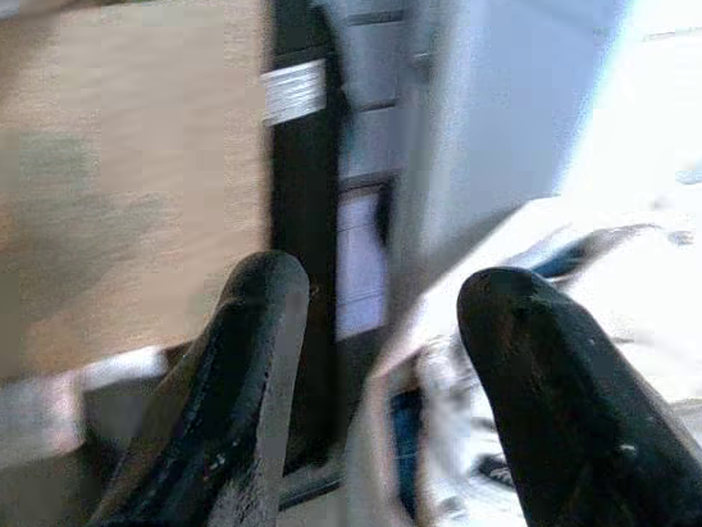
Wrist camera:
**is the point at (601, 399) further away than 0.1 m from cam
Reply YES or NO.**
NO.

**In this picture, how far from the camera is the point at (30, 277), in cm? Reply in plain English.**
Looking through the camera, the point at (30, 277) is about 41.8 cm away.

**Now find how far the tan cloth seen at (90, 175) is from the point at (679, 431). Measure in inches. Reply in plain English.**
From the point at (679, 431) to the tan cloth seen at (90, 175) it is 16.2 in.

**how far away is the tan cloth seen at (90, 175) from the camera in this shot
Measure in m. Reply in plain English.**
The range from the camera to the tan cloth seen at (90, 175) is 0.385 m.

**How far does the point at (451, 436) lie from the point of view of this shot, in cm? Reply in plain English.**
Seen from the camera, the point at (451, 436) lies at a depth of 25.5 cm.

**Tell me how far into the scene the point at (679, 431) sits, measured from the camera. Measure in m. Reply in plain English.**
The distance between the lens and the point at (679, 431) is 0.062 m.

